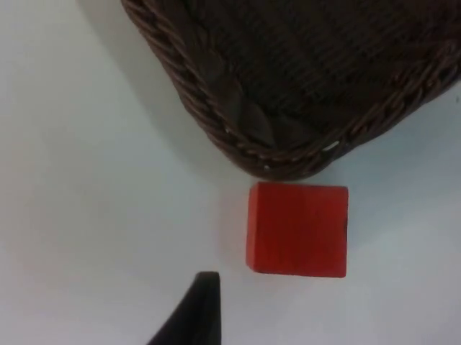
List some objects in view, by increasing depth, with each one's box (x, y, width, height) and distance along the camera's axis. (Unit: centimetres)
1. red cube: [246, 183, 103, 94]; 22.9 cm
2. brown wicker basket: [122, 0, 339, 180]; 27.4 cm

